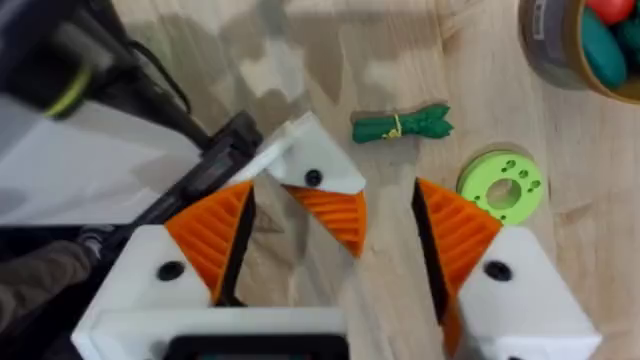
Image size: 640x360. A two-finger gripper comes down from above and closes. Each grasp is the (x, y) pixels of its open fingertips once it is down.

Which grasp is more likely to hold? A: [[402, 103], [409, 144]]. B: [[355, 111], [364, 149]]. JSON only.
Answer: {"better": "A", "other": "off_balance"}

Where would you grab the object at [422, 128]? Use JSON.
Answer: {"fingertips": [[397, 142], [399, 102]]}

